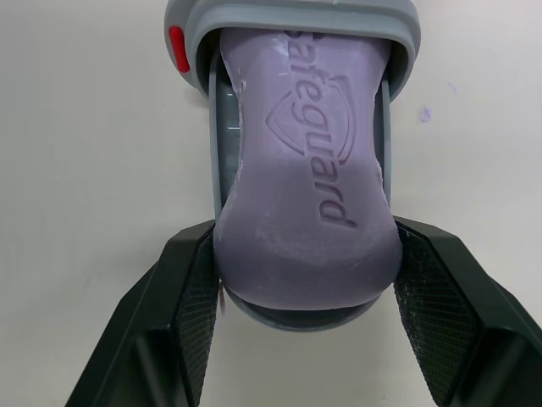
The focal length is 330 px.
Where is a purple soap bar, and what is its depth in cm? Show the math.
Pixel: (307, 241)
Endpoints: (305, 309), (315, 34)
Size in pixels = √((315 − 305)² + (309 − 34)²) = 275 px
Real size ≈ 6.8 cm
Distance = focal length × real size ÷ size in pixels = 330 × 6.8 ÷ 275 = 8.2 cm
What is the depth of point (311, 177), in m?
0.078
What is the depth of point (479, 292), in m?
0.061
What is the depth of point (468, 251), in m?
0.071
